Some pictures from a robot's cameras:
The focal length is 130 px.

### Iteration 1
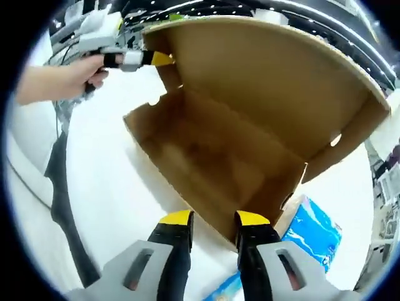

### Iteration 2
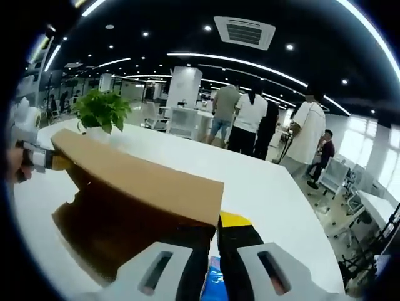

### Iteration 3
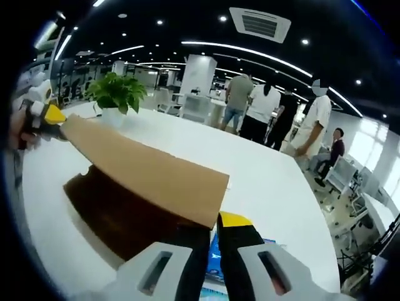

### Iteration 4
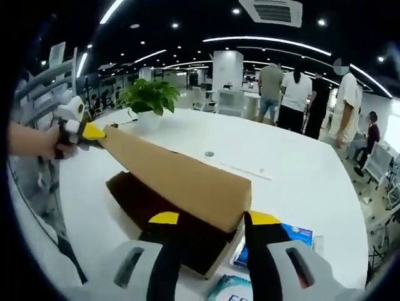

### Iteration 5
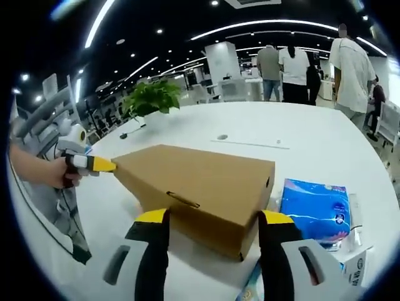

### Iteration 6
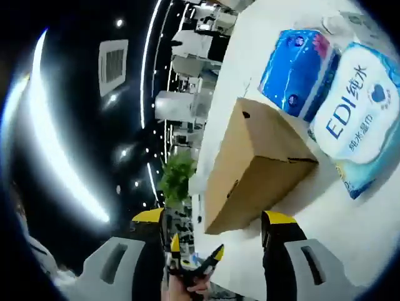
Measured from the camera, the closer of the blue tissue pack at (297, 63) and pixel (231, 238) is the blue tissue pack at (297, 63).
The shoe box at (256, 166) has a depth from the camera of 12.3 centimetres.
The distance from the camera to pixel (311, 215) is 12.9 centimetres.
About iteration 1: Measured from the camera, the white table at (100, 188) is 19.9 centimetres away.
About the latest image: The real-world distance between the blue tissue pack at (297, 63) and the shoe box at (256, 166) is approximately 14.1 centimetres.
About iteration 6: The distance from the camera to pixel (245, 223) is 28.2 centimetres.
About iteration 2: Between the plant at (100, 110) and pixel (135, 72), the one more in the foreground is the plant at (100, 110).
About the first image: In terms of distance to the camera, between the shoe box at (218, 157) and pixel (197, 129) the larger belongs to pixel (197, 129).
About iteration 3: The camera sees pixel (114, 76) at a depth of 44.1 centimetres.
